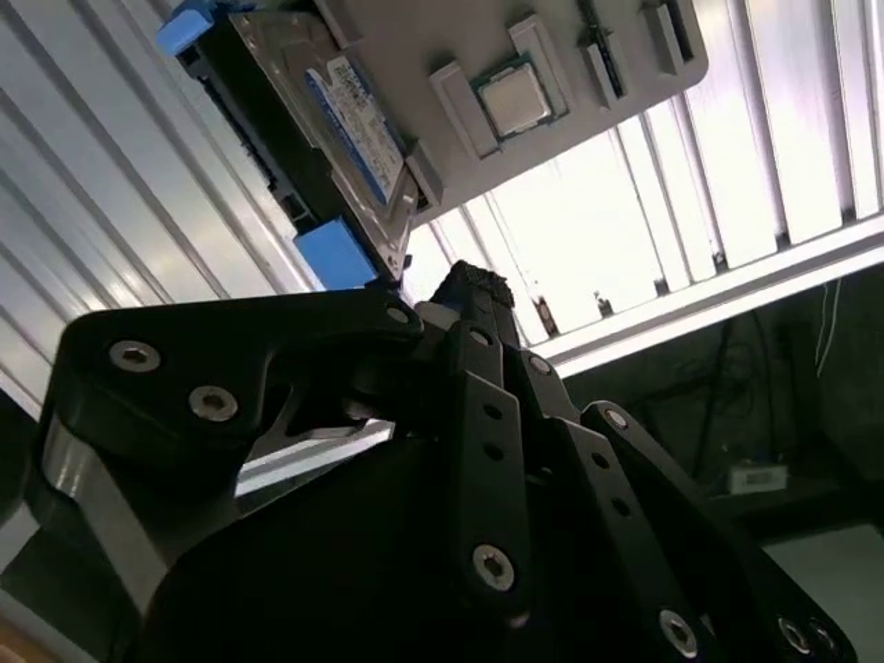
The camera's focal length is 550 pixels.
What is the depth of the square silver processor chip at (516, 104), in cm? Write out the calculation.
True span: about 3.4 cm
Opposite edges: (501, 71), (528, 129)
Apparent span = sqrt((528 - 501)^2 + (129 - 71)^2) = 64 px
Distance from the camera = focal length * true span / apparent span = 550 * 3.4 / 64 = 29.2 cm
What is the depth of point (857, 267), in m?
0.359
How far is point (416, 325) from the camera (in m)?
0.113
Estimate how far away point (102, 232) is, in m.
0.368
